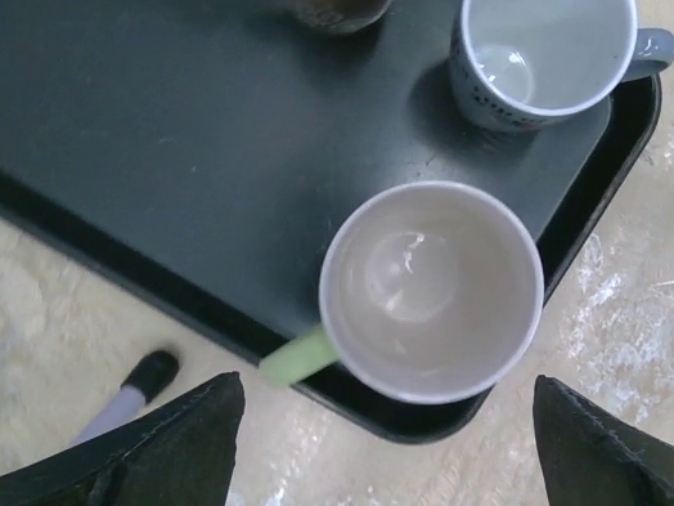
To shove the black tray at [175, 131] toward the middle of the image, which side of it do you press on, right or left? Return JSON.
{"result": "left"}
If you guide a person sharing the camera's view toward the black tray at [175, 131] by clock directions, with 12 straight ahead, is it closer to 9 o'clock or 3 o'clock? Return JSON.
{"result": "9 o'clock"}
